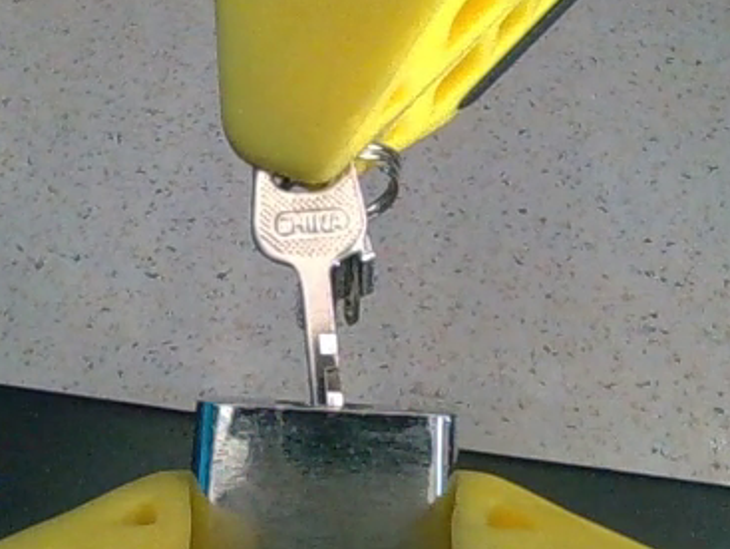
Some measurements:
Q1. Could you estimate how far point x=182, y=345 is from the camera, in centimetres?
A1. roughly 32.5 cm

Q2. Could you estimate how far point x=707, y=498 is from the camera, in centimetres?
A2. roughly 30.2 cm

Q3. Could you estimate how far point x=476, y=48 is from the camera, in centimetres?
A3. roughly 10.5 cm

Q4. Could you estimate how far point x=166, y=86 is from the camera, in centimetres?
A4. roughly 40.4 cm

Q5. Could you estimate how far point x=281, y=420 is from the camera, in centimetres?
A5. roughly 8.5 cm

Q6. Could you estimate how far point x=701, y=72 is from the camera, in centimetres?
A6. roughly 42.6 cm

